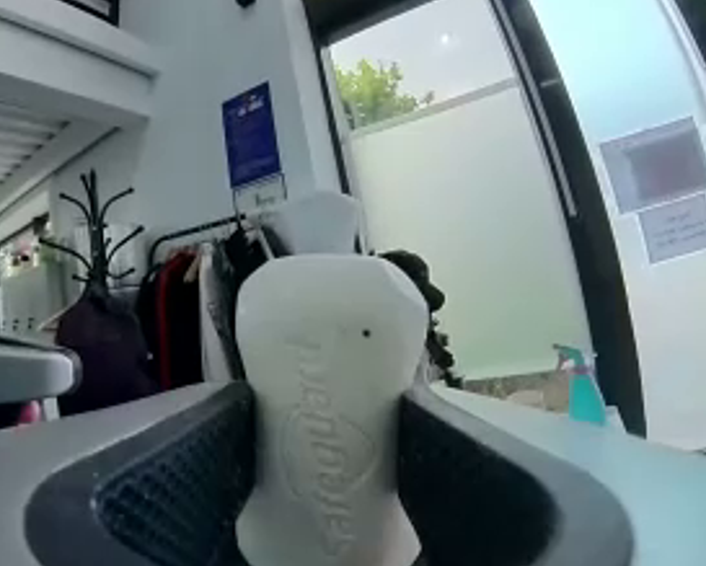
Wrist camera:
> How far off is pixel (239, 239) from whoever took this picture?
59.1 in
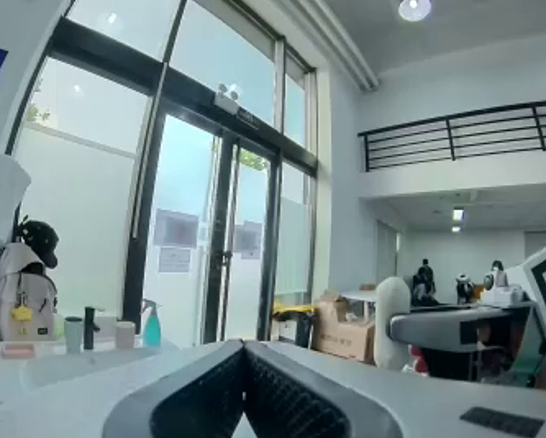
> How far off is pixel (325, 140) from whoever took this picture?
150.8 in
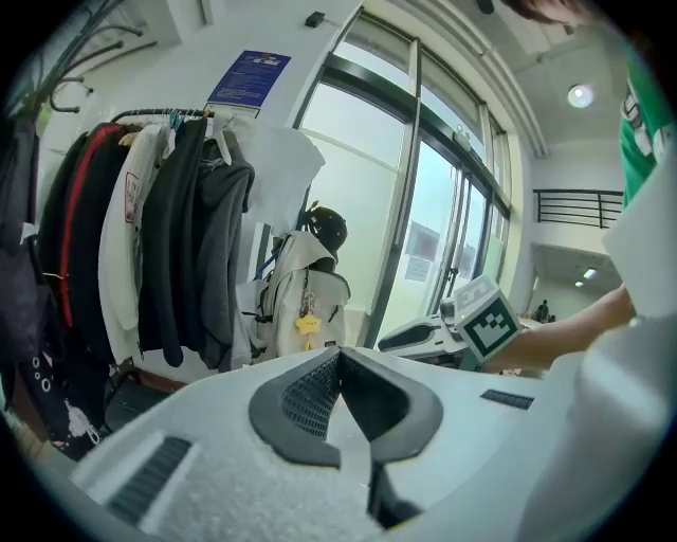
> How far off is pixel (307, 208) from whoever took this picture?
24.3 in
